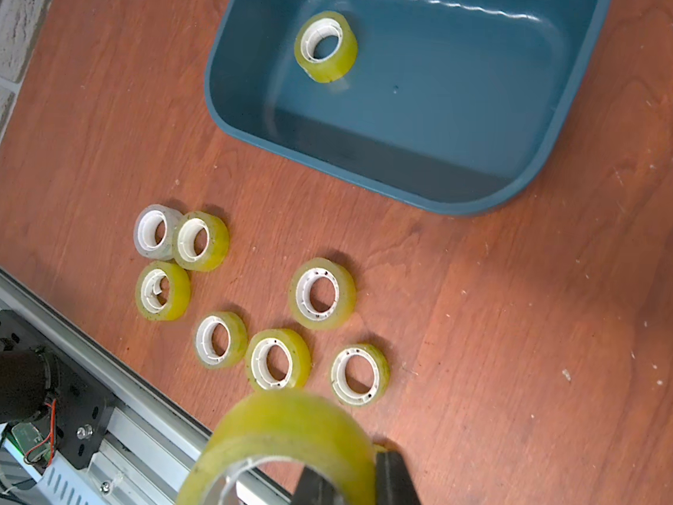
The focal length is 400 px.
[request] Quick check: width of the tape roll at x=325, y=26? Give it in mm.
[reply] Approximately 48 millimeters.
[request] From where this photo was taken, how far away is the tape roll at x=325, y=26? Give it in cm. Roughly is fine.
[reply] About 32 centimeters.
